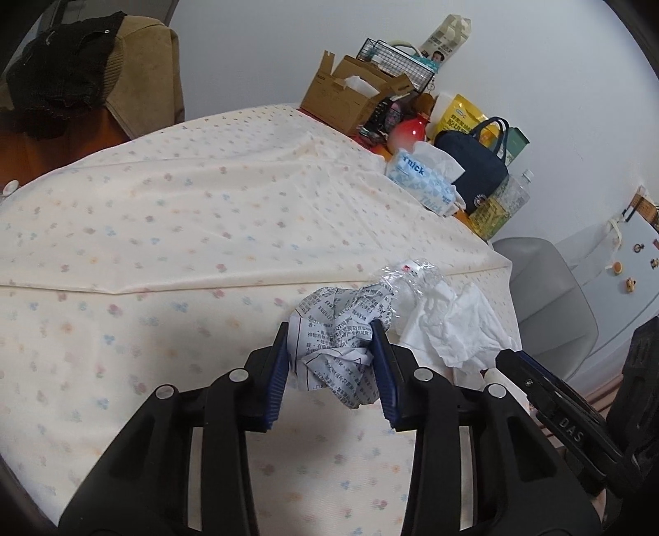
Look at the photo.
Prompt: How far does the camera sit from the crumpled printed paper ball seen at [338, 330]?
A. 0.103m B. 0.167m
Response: A.

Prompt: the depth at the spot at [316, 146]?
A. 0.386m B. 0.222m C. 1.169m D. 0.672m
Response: A.

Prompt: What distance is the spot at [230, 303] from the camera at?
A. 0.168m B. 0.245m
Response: A.

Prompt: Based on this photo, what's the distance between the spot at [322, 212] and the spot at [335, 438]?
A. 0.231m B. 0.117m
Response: A.

